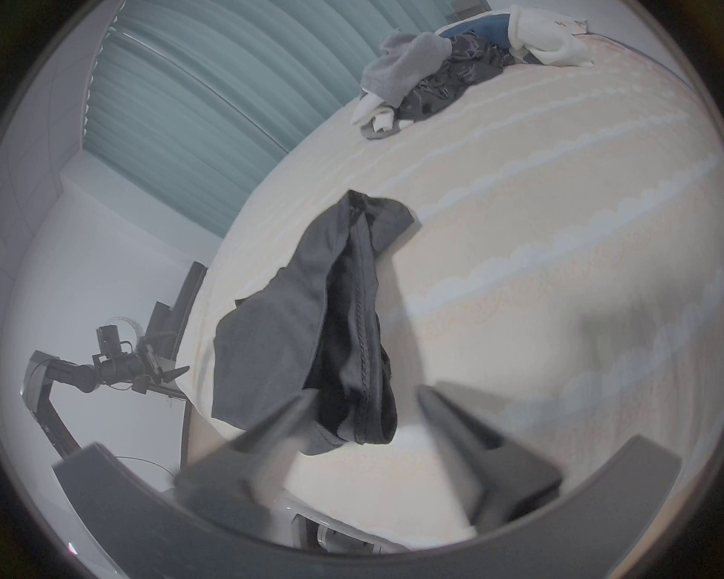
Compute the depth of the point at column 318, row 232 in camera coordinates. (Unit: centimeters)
21.9
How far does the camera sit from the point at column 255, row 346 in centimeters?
21.8
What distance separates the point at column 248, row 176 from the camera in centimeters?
156.0
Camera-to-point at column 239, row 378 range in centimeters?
22.4
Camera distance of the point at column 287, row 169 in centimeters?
73.8
